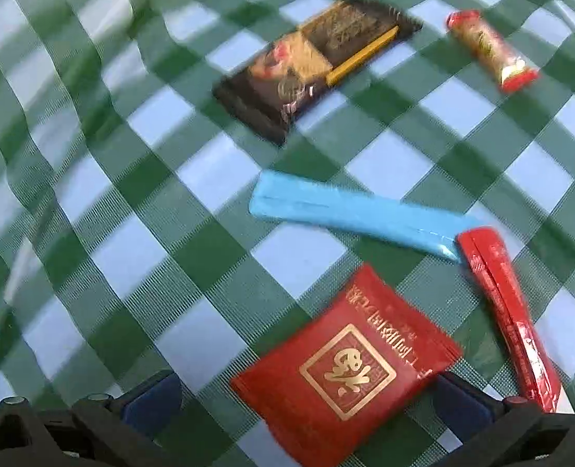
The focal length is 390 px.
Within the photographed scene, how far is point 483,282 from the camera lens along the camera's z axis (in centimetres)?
10.9

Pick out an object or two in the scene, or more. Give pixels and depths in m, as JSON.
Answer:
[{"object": "dark bar", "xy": [316, 63], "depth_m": 0.151}, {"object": "small red-gold candy", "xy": [493, 50], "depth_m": 0.143}, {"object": "square red packet", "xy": [344, 376], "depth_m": 0.105}, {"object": "red stick", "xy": [509, 313], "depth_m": 0.102}, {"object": "blue stick", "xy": [357, 217], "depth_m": 0.126}]

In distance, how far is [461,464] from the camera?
0.058 m

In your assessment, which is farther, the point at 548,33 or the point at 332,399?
the point at 548,33

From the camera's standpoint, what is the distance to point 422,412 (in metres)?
0.103

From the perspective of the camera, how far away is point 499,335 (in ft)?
0.343

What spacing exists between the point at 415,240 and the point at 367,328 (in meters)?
0.033

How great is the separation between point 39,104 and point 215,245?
0.143 metres

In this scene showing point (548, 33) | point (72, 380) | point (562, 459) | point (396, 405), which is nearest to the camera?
point (562, 459)

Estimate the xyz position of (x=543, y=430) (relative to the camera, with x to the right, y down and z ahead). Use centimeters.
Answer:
(6.2, 4.6, 6.9)

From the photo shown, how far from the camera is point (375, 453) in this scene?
0.100 metres

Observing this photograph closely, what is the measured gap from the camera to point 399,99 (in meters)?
0.145

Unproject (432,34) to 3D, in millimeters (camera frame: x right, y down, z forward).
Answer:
(66, -97, 158)

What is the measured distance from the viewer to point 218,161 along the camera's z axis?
0.148 metres

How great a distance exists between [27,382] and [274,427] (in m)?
0.109

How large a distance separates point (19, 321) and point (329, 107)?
0.523 feet

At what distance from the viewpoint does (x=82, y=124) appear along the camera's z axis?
6.66 inches

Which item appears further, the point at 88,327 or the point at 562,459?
the point at 88,327
